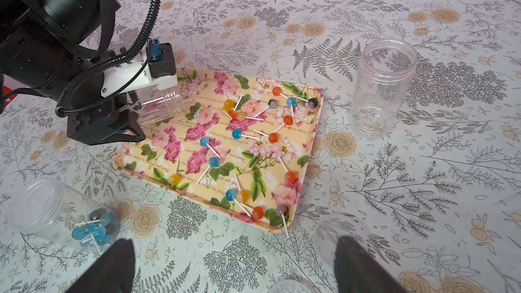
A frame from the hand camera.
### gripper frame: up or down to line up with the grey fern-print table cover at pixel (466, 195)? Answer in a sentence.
It's down.

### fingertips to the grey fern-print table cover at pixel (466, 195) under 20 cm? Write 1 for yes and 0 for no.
0

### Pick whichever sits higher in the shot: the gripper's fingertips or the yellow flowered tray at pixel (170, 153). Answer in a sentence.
The yellow flowered tray at pixel (170, 153) is higher in the shot.

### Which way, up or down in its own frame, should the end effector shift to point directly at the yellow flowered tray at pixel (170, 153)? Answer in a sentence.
You'd move down.

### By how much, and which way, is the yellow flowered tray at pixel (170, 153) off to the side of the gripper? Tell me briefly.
10.2 cm to the left, roughly.

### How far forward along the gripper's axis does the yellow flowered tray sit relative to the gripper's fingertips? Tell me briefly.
Looks like 27.0 cm.

